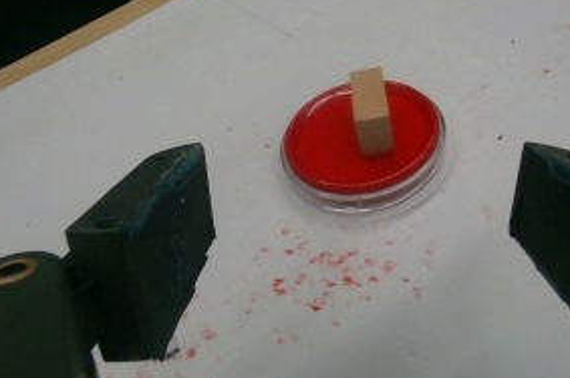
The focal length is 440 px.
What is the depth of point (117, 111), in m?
0.296
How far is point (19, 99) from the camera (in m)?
0.336
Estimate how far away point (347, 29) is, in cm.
30.1
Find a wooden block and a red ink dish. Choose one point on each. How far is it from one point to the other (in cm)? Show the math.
Wooden block: at (371, 113), depth ~ 18.3 cm
Red ink dish: at (353, 183), depth ~ 19.1 cm
Offset in the image plane ~ 3.0 cm
Depth offset = 19.1 - 18.3 = 0.8 cm
Total distance = sqrt(offset in the image plane**2 + depth offset**2) = sqrt(3.0**2 + 0.8**2) = 3.1 cm
